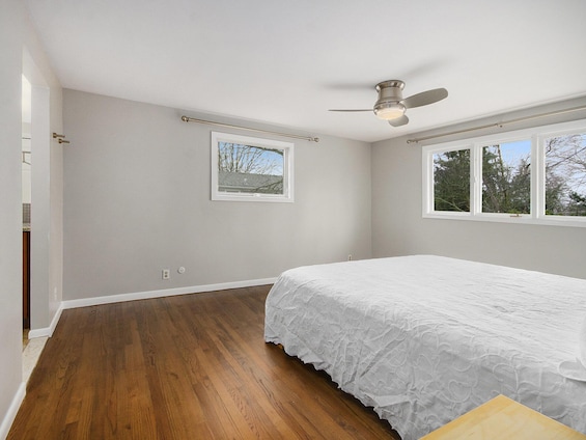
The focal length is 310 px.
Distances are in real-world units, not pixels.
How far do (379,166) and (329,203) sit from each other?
1.21m

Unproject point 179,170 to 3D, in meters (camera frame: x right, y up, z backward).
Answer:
(-1.41, 0.61, -3.77)

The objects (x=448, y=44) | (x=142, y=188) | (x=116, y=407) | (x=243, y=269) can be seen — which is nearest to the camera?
(x=116, y=407)

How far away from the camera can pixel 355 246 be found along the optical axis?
5482mm

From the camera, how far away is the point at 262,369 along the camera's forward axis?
207 cm

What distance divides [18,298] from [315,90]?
9.66 ft

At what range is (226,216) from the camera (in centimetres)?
411

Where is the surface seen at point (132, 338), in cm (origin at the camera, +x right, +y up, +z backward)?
(-134, -99, -252)

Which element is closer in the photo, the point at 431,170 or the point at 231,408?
the point at 231,408

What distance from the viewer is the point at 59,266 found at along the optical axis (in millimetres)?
3013

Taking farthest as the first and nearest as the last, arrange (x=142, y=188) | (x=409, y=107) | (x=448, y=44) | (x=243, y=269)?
(x=243, y=269) → (x=142, y=188) → (x=409, y=107) → (x=448, y=44)

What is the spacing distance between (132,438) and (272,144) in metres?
3.79

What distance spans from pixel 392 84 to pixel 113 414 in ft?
10.7

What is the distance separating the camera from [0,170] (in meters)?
1.39

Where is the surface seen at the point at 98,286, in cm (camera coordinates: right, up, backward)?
(-217, -74, -334)

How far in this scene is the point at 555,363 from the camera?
42.7 inches

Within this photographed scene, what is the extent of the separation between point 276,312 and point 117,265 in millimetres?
2149

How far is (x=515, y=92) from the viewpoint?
3.27m

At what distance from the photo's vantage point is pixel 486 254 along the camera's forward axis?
161 inches

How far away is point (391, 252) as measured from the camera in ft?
17.5

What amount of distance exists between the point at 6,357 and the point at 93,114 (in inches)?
105

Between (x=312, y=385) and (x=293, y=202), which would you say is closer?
(x=312, y=385)

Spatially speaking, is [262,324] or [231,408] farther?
[262,324]
